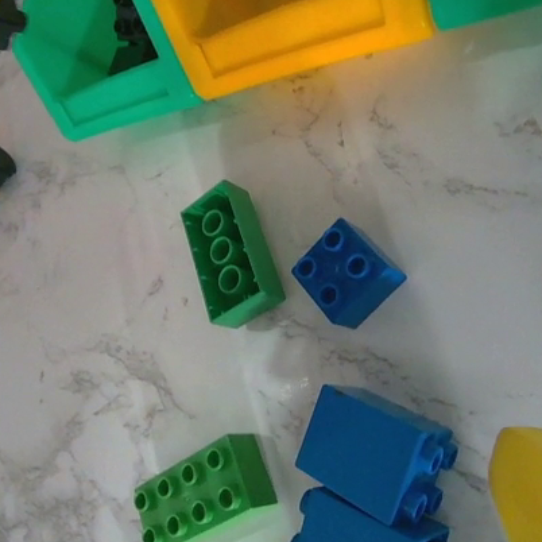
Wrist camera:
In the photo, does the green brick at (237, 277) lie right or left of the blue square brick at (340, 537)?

Left

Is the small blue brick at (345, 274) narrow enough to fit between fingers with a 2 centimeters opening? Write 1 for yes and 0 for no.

0

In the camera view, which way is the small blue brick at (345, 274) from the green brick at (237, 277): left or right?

Right

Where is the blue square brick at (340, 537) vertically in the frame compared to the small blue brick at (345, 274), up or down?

Down

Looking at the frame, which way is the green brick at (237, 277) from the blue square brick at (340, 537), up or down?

Up

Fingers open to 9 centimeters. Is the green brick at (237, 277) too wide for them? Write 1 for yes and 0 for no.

0

